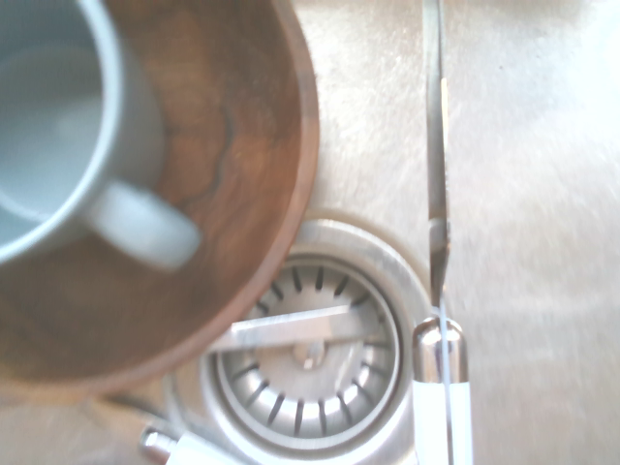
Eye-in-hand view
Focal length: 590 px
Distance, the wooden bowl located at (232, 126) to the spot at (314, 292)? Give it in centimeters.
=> 7.6 centimetres
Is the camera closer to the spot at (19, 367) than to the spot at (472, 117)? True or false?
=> True
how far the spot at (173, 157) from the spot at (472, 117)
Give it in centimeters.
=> 12.2 centimetres
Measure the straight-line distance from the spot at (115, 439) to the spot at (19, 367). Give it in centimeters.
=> 6.1 centimetres
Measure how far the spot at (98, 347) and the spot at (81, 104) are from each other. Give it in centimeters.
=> 9.6 centimetres
